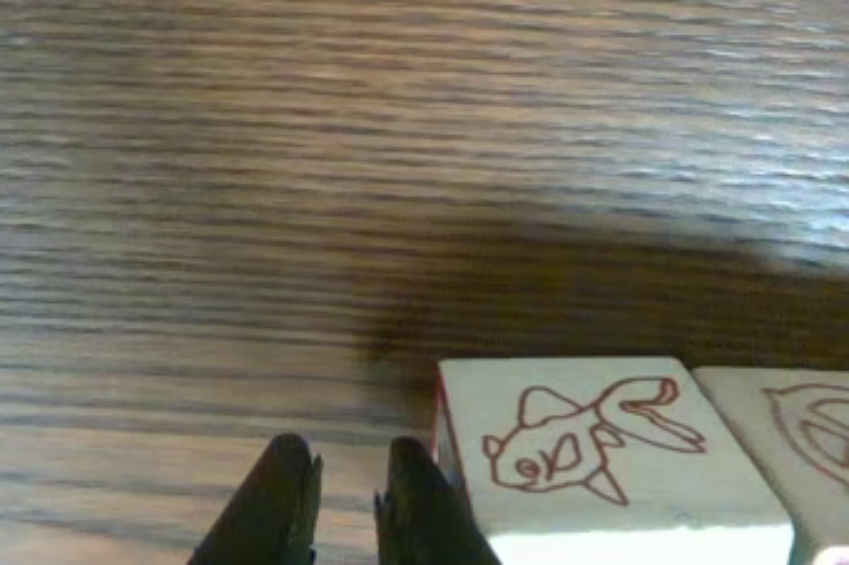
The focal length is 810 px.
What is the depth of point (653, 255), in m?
0.097
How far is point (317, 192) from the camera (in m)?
0.094
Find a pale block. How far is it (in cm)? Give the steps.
Pixel: (631, 516)
Edge pixels: (466, 495), (770, 495)
Apparent size = 770 - 466 = 304 px
Real size: about 3.1 cm
Depth = focal length * real size / apparent size = 810 * 3.1 / 304 = 8.3 cm
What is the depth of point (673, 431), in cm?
9.0
